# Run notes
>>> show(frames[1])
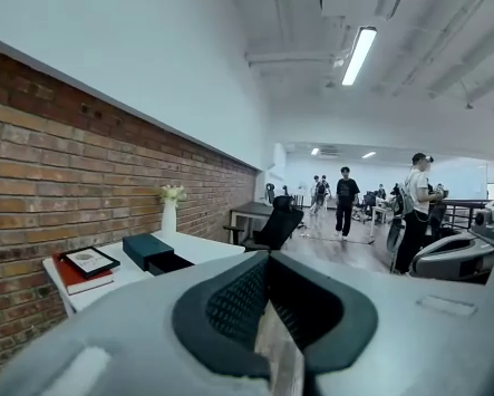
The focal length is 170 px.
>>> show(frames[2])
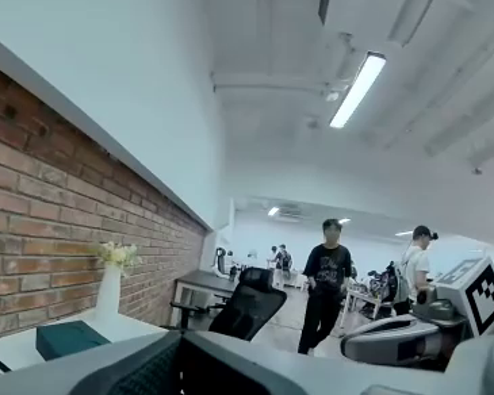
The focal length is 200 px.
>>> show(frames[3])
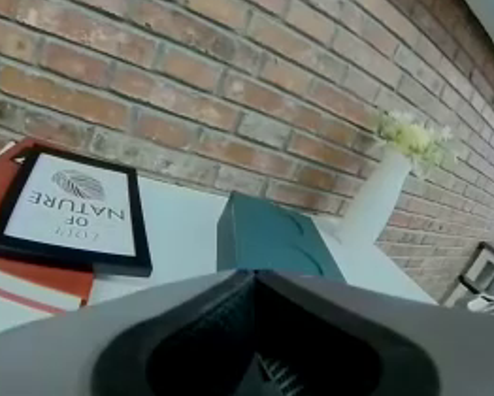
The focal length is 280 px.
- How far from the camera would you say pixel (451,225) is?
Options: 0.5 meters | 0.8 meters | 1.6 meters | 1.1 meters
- 1.1 meters
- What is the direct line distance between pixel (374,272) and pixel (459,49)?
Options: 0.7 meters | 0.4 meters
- 0.7 meters
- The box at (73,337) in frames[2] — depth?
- 0.3 meters
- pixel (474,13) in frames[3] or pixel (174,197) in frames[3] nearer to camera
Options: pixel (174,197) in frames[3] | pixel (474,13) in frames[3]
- pixel (174,197) in frames[3]
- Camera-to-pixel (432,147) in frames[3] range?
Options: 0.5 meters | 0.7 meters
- 0.5 meters
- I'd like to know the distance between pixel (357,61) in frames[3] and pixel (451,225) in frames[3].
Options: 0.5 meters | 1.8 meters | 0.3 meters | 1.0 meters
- 1.0 meters
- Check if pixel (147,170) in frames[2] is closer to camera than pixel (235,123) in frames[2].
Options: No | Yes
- Yes
